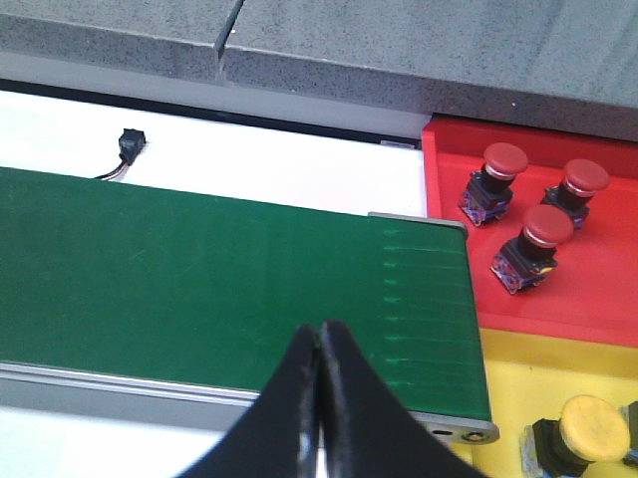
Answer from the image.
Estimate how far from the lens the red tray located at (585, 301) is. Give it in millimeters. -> I'd say 427 millimeters.
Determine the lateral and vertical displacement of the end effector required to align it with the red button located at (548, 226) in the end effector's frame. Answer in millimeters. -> It's 172 millimeters right and 61 millimeters down.
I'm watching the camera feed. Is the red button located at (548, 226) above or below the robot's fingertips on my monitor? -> In the image, the red button located at (548, 226) is above the robot's fingertips.
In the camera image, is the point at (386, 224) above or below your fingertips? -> The point at (386, 224) appears above the fingertips in the camera image.
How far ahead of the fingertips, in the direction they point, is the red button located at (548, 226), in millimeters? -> About 257 millimeters, forward only.
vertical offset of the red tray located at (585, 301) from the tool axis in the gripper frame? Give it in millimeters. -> Move the gripper 138 millimeters down.
